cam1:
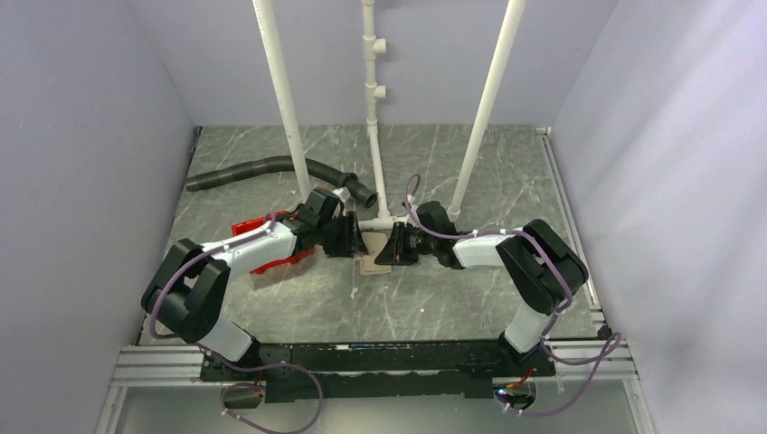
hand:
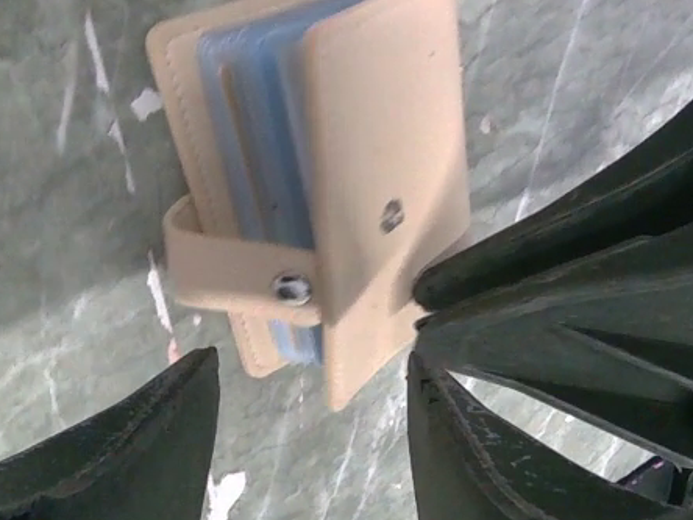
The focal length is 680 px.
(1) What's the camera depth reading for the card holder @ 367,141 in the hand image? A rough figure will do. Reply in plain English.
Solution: 6 inches.
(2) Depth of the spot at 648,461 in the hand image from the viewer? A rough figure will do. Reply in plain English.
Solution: 15 inches from the camera.
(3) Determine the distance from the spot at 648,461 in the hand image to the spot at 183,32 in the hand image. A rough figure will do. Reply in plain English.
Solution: Somewhere around 14 inches.
